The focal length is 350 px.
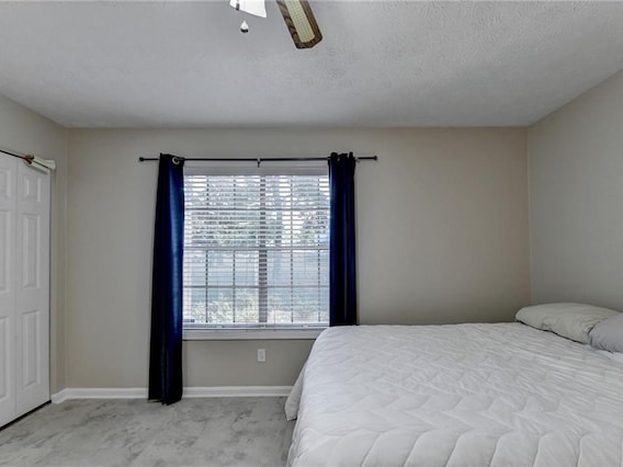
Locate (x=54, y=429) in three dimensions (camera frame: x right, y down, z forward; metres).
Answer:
(-1.91, 1.45, 2.57)

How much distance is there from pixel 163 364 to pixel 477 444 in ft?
8.91

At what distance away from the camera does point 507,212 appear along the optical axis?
10.7 feet

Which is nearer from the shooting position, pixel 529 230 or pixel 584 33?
pixel 584 33

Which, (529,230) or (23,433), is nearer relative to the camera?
(23,433)

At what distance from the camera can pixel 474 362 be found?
73.9 inches

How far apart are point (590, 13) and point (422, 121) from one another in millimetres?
1457

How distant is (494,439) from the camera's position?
3.69ft

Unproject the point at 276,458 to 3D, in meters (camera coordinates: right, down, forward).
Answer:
(-0.22, 1.42, 2.19)

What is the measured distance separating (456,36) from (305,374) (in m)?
2.01

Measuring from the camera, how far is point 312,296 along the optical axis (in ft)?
10.7

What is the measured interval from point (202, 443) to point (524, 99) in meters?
3.43

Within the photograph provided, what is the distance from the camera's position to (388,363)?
6.07 ft

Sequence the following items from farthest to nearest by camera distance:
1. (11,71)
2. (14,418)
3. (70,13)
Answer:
(14,418) > (11,71) > (70,13)

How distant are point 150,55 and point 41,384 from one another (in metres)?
2.80

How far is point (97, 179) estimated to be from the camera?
322cm

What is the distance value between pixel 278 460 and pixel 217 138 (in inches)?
105

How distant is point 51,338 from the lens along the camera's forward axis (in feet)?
9.94

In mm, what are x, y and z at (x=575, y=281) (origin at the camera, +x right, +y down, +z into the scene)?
(2044, 370, 2713)

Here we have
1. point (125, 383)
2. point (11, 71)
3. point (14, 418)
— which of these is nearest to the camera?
point (11, 71)

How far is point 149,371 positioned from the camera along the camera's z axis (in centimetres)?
309

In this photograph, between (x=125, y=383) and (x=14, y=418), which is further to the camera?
(x=125, y=383)

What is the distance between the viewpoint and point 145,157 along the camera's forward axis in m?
3.23
